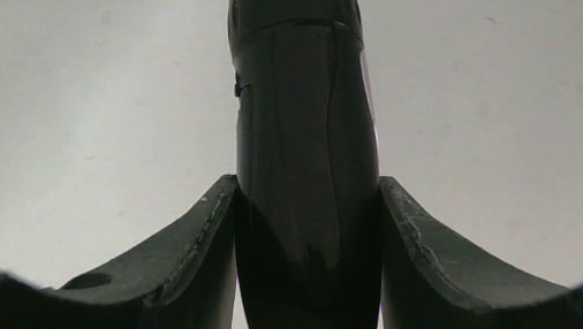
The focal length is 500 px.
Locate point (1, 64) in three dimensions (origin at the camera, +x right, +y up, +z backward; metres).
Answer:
(-0.103, 0.036, -0.178)

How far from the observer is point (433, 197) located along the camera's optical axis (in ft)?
0.966

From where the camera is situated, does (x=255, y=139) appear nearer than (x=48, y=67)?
Yes

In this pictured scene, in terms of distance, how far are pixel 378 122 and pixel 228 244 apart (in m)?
0.176

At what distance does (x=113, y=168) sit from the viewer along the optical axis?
0.206 meters

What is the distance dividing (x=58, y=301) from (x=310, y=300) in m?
0.082

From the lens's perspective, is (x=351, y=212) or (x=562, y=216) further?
(x=562, y=216)

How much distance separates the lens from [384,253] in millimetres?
114

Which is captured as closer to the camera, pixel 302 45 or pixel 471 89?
pixel 302 45

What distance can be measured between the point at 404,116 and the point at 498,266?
0.644ft

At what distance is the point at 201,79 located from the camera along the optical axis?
0.694 feet

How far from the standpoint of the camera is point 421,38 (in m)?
0.259

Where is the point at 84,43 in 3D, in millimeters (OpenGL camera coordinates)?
(-78, 46, -188)

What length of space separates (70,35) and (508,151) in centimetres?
26.1

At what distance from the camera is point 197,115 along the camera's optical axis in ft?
0.706

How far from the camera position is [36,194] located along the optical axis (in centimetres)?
19.5

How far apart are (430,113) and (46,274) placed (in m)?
0.203

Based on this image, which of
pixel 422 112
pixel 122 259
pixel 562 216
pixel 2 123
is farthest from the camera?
pixel 562 216

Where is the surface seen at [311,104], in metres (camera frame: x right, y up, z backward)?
(0.005, 0.016, -0.127)

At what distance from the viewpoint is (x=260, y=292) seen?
122 millimetres

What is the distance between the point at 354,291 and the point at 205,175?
119mm

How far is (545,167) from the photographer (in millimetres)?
337

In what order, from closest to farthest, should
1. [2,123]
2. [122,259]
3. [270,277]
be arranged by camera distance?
1. [122,259]
2. [270,277]
3. [2,123]
